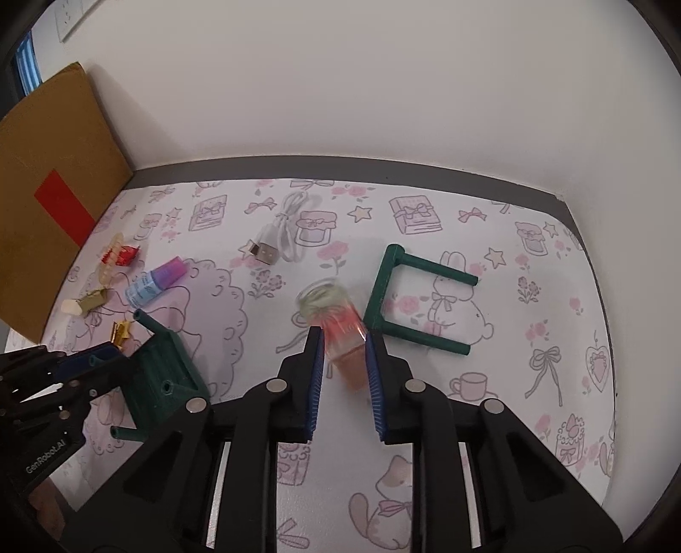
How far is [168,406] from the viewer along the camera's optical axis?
12.3 centimetres

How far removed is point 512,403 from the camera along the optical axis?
0.395 feet

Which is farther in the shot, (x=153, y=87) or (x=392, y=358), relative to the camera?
(x=153, y=87)

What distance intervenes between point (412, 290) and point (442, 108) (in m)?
0.167

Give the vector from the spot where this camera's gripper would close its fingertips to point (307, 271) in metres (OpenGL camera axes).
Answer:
(-0.025, 0.035, -0.051)

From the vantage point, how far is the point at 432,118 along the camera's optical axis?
204 mm

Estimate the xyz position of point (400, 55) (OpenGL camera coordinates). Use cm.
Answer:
(4.8, 17.5, -15.9)

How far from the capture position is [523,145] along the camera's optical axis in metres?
0.195

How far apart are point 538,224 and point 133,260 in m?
0.395

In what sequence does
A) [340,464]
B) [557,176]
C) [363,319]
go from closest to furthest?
[340,464] → [363,319] → [557,176]

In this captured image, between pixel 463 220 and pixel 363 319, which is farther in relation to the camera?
pixel 463 220

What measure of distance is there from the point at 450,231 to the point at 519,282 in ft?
0.225

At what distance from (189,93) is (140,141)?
0.436 feet

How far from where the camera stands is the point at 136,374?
13.6 cm

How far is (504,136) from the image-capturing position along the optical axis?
19.6 centimetres

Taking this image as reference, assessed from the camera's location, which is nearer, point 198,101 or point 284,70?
point 284,70

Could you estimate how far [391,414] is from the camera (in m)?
0.066

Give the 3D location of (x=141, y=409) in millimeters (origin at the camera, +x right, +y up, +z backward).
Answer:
(-140, -97, -122)

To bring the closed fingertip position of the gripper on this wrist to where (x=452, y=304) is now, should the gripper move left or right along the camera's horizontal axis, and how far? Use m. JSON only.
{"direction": "right", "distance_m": 0.071}

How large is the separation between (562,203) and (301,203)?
289mm

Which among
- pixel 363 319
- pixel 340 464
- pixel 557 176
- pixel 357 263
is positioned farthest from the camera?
pixel 557 176

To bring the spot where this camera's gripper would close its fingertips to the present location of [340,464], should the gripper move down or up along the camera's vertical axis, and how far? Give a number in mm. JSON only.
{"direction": "down", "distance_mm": 68}

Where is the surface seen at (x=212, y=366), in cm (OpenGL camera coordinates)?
(-8.3, -6.2, -14.4)

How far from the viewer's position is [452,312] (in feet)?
0.519

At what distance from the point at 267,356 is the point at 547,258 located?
0.233 metres

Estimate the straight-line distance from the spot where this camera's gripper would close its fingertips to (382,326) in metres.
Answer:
0.031

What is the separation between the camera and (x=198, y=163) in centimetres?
27.7
